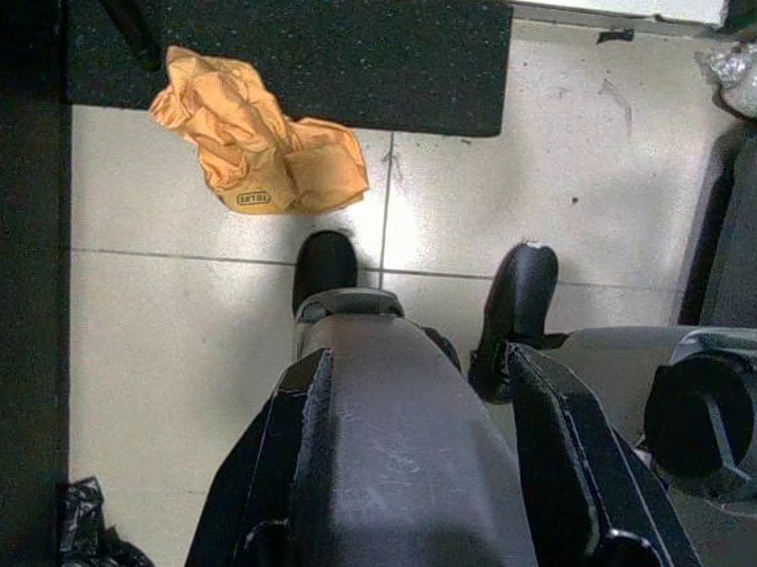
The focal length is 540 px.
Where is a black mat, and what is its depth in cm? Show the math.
Position in the image: (313, 50)
Opposite edges: (64, 33), (507, 70)
Size in pixels = sqrt((507 - 64)**2 + (70 - 33)**2) = 445 px
True size ~ 44.7 cm
Distance = focal length * true size / size in pixels = 540 * 44.7 / 445 = 54.2 cm
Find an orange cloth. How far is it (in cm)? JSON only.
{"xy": [260, 150], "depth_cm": 49.6}
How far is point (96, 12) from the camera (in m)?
0.522
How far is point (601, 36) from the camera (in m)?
0.582
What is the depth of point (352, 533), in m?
0.102
